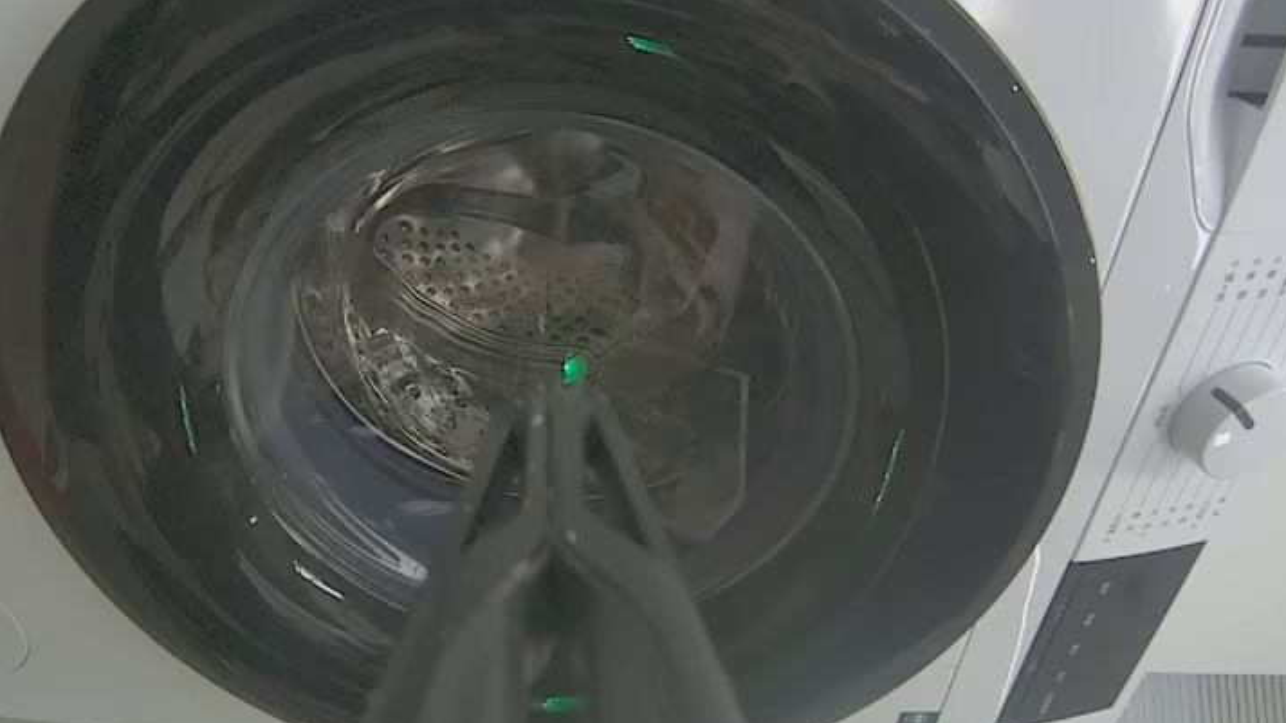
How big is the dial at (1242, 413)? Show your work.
Actual span ≈ 5.7 cm
Edge pixels: (1200, 465), (1276, 373)
Apparent span = √((1276 - 1200)² + (465 - 373)²) = 119 px
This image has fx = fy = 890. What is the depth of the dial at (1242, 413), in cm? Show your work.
Depth = focal length × actual span / apparent span = 890 × 5.7 / 119 = 42.6 cm
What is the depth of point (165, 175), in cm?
36.3
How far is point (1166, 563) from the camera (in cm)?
51.5
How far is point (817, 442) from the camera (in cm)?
44.7
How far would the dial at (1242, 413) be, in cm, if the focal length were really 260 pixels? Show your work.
Depth = focal length × actual span / apparent span = 260 × 5.7 / 119 = 12.5 cm
